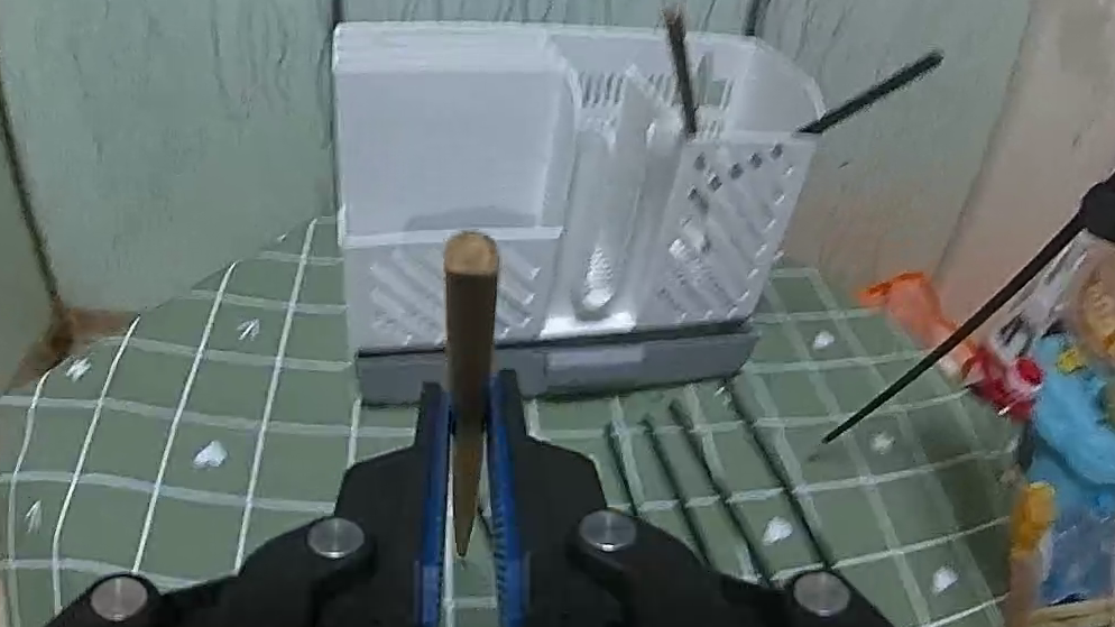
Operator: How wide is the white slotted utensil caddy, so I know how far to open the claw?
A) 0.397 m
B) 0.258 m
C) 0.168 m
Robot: C) 0.168 m
